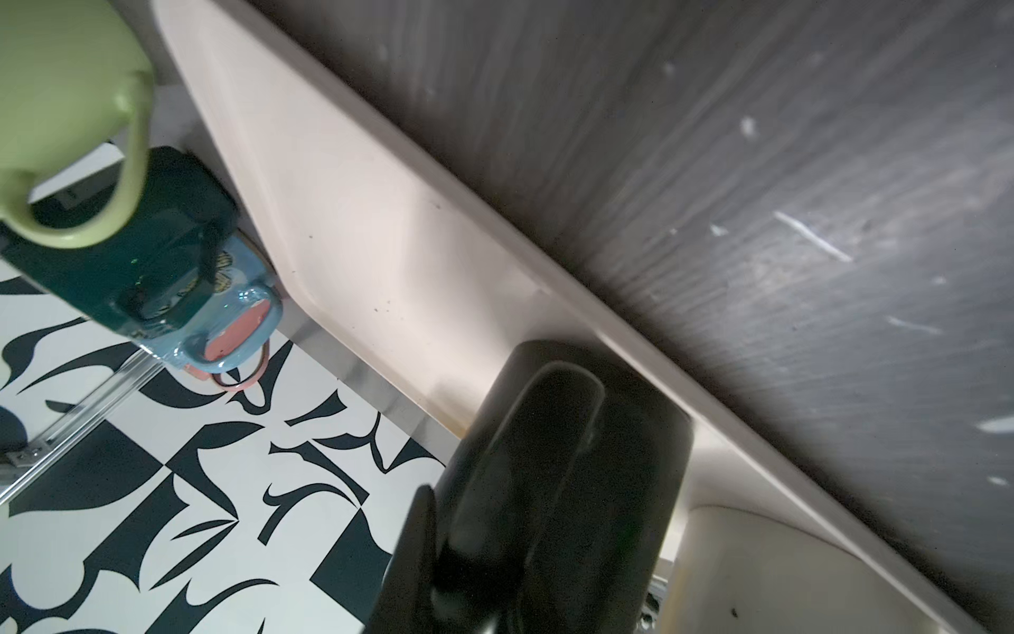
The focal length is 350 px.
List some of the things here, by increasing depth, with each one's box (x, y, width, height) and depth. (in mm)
- beige tray: [153, 0, 830, 634], 176 mm
- dark green mug: [0, 147, 238, 192], 230 mm
- blue mug: [136, 235, 146, 140], 324 mm

